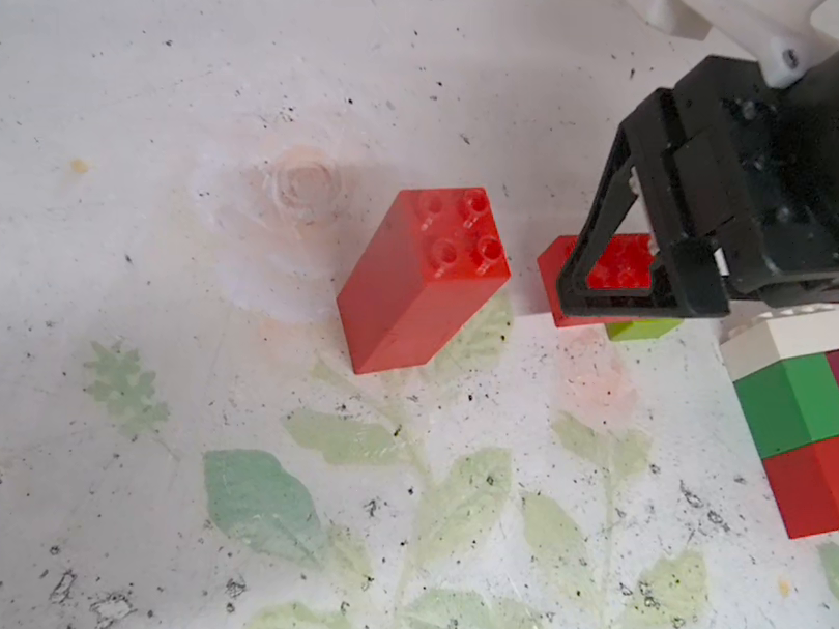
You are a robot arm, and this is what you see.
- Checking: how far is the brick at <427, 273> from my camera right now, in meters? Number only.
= 0.216
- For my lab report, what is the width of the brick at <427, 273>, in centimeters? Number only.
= 4.1
